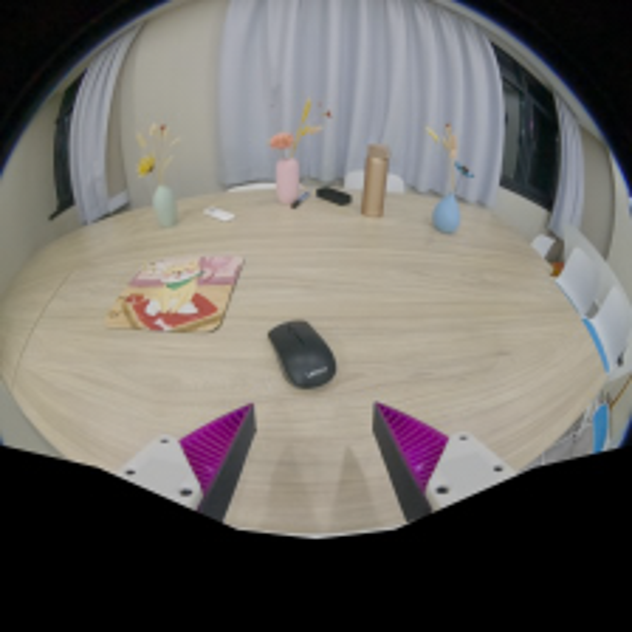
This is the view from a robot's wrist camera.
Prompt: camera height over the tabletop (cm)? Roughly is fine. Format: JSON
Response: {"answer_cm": 25}

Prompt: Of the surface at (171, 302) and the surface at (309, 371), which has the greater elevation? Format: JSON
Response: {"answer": "surface at (309, 371)"}

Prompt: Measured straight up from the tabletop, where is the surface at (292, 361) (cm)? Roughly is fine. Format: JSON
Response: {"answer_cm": 3}

